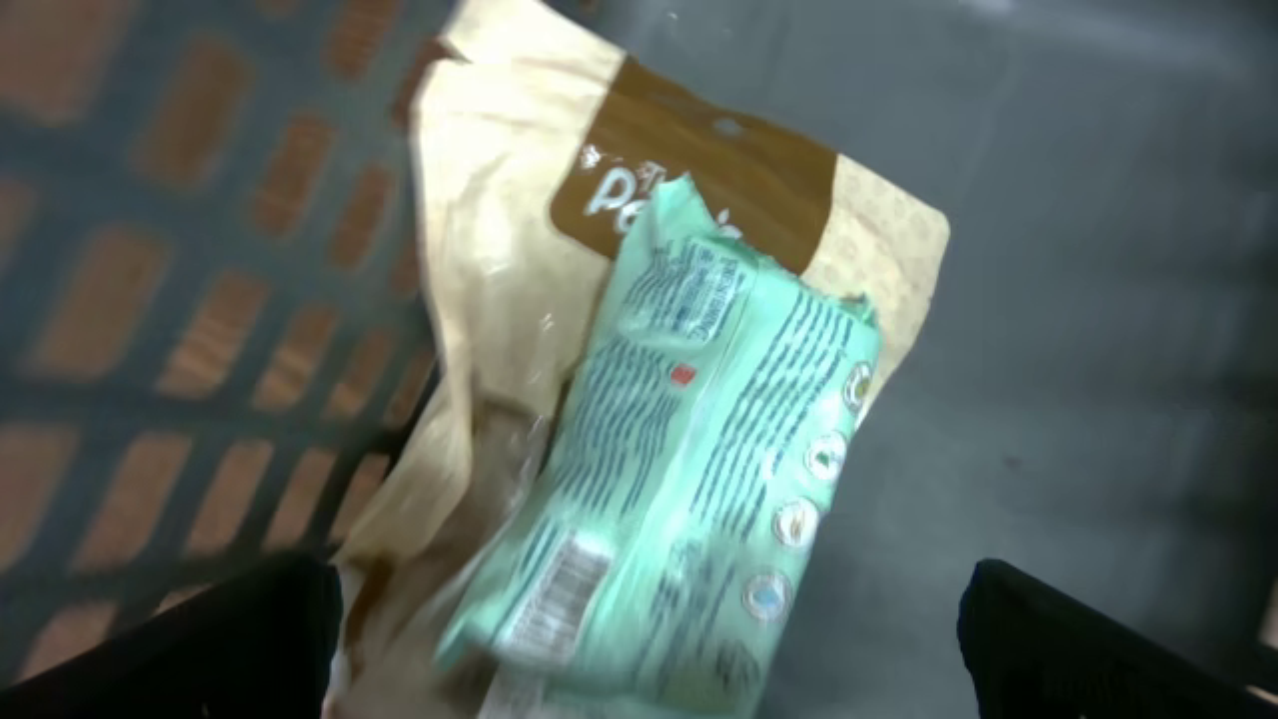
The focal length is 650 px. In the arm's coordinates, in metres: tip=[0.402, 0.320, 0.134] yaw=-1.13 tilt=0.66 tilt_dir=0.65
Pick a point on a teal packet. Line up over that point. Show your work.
Teal packet: pixel (628, 600)
Spot straight below the gripper: (674, 551)
Error right in the image ≈ -0.010 m
Error up in the image ≈ -0.011 m
Image right, in the arm's axes = (cos(yaw), sin(yaw)) = (cos(-1.13), sin(-1.13)) = (0.427, -0.904)
Image up, in the arm's axes = (-sin(yaw), cos(yaw)) = (0.904, 0.427)
Move = error right × image right + error up × image up = -0.010 × (0.427, -0.904) + (-0.011) × (0.904, 0.427) = (-0.014, 0.004) m
New position = tip + move = (0.402, 0.320) + (-0.014, 0.004) = (0.388, 0.324) m
Length of the move = √((-0.014)² + 0.004²) = 0.015 m
Lined up before the move (within 0.02 m)? 0.015 < 0.02, so yes
